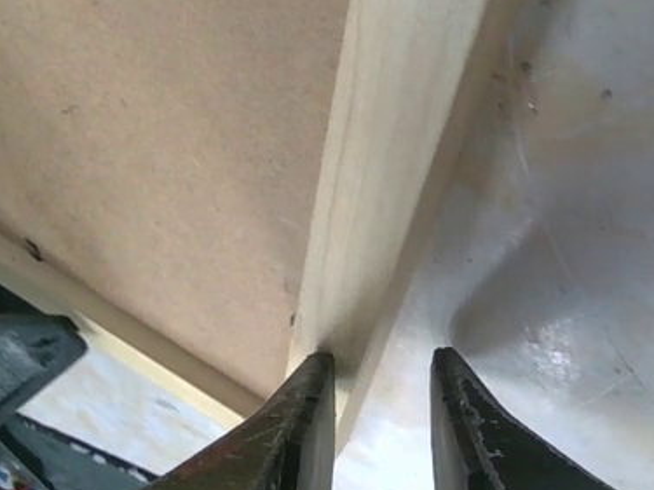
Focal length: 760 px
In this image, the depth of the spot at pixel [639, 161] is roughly 3.7 inches.
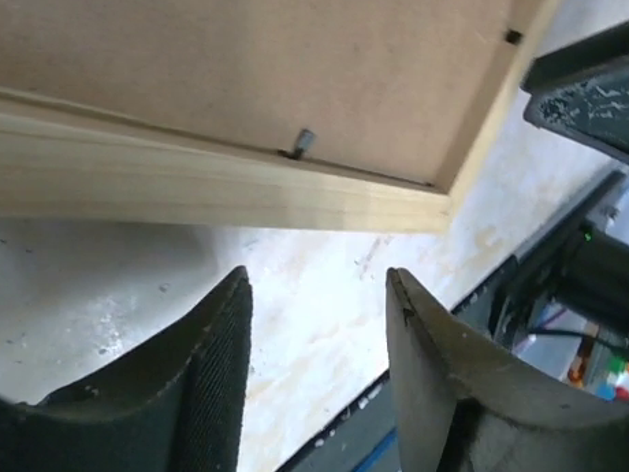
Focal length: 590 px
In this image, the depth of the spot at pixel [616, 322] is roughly 15.8 inches.
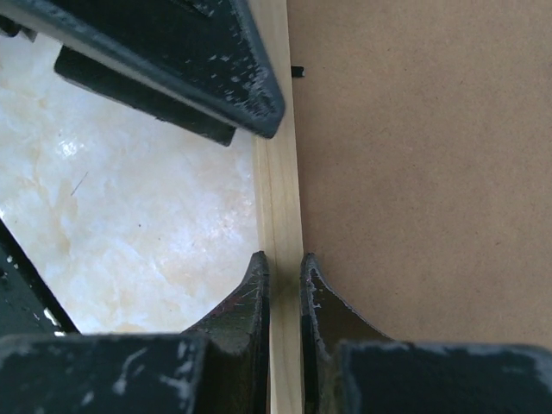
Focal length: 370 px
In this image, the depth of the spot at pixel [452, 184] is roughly 9.3 inches.
